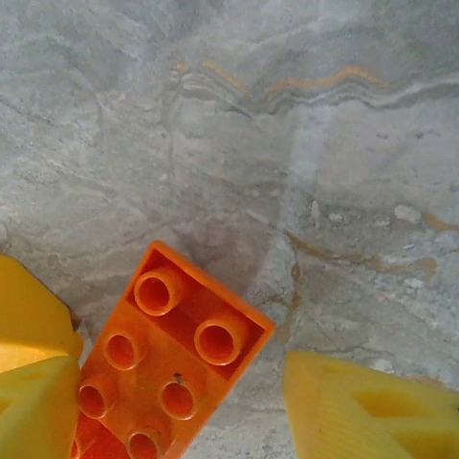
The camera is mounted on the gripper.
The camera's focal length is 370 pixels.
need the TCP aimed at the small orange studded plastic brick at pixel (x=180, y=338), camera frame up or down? Per the wrist feed, pointing the jaws at the small orange studded plastic brick at pixel (x=180, y=338) needs a move up.
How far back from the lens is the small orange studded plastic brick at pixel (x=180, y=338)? The range from the camera to the small orange studded plastic brick at pixel (x=180, y=338) is 3.4 inches.
